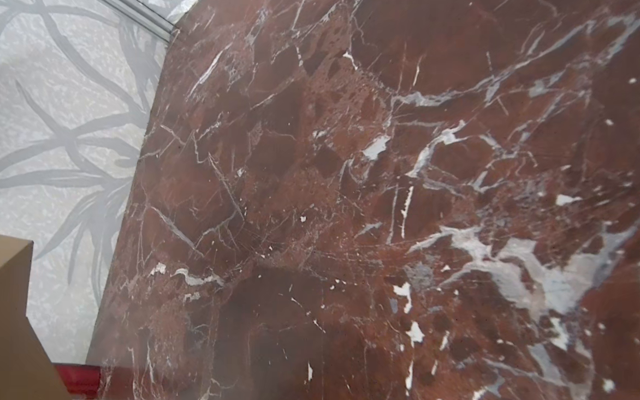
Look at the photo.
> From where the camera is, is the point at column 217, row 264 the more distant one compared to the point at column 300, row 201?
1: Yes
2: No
1: Yes
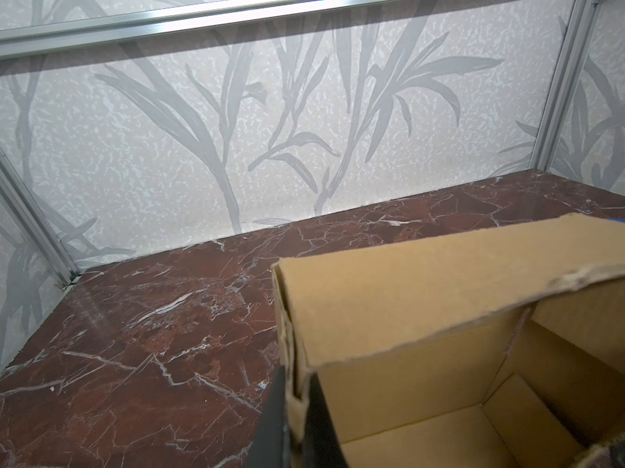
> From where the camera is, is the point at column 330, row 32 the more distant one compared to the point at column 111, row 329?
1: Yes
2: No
1: Yes
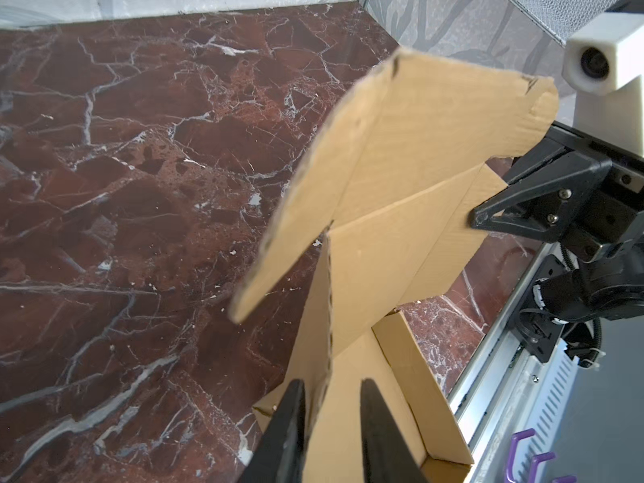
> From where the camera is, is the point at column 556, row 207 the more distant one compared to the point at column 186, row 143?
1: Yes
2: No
2: No
